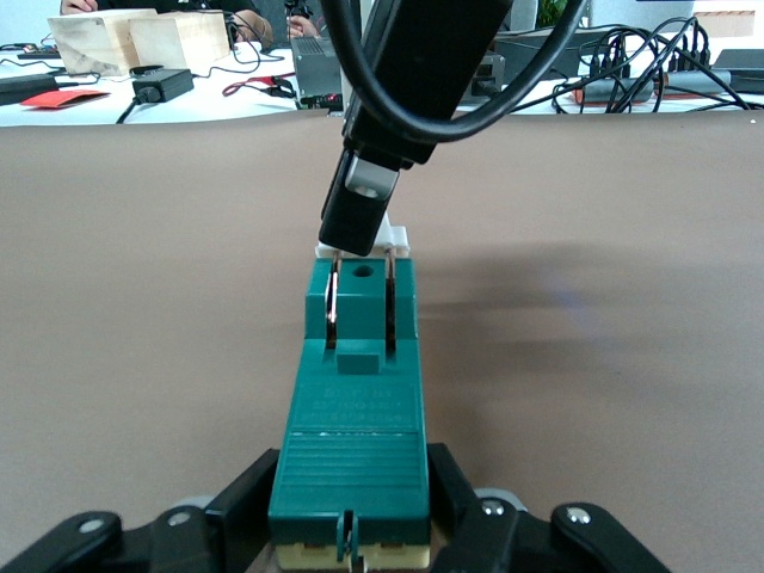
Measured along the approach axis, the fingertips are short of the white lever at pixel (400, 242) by 41 mm.
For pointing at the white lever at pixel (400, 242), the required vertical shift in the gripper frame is up.
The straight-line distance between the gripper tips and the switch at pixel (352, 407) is 33 mm.
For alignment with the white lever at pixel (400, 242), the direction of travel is right.
